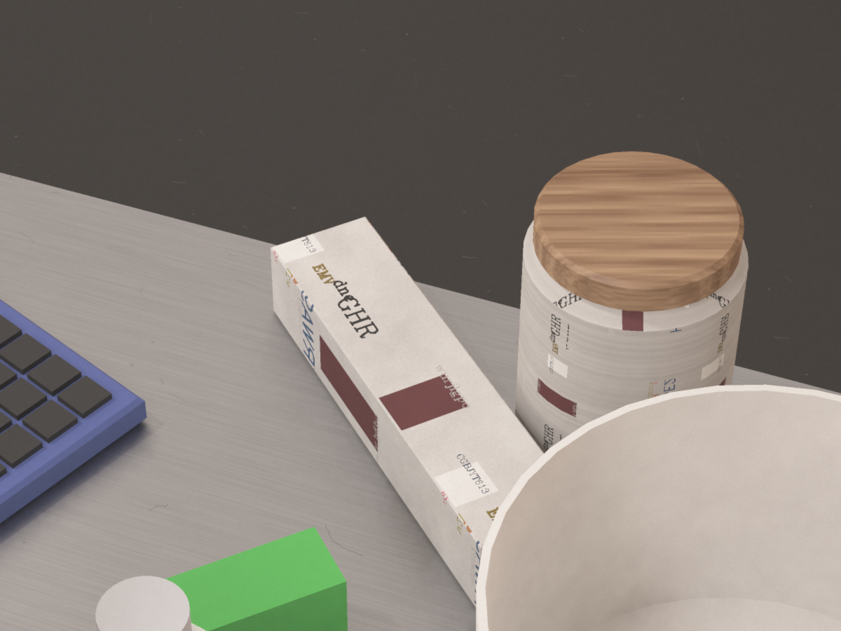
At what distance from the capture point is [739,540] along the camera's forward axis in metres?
0.867

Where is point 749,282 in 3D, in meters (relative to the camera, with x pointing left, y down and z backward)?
(-0.337, -0.033, -2.343)

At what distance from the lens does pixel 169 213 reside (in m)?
2.417

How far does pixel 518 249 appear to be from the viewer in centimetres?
237.9

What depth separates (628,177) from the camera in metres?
0.887

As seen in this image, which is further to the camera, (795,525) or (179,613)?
(795,525)

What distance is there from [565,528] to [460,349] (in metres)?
0.135

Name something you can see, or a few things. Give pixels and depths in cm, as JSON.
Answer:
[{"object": "jar", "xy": [626, 289], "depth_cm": 84.4}]

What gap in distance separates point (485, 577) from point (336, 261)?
25.8 centimetres

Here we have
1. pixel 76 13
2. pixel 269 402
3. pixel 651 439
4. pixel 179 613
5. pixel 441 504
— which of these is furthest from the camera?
pixel 76 13

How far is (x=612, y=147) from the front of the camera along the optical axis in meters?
2.502

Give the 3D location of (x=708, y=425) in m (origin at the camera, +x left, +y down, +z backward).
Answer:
(-0.104, 0.040, -0.826)

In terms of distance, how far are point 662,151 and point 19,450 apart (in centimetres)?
164.5

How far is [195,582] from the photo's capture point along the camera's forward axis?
0.846 meters

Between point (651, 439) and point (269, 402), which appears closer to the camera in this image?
point (651, 439)

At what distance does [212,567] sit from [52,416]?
0.127m

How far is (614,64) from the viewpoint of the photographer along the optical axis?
2.611 m

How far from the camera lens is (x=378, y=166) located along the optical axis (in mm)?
2476
